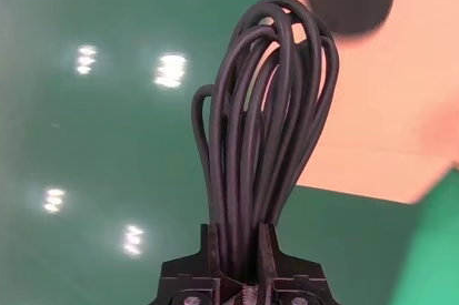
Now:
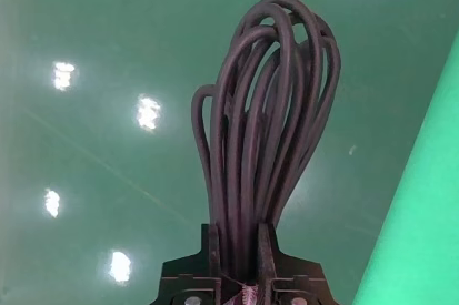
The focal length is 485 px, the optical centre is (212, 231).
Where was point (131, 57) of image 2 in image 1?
[117, 195]
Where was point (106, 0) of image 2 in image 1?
[97, 145]
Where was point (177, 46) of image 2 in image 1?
[160, 188]
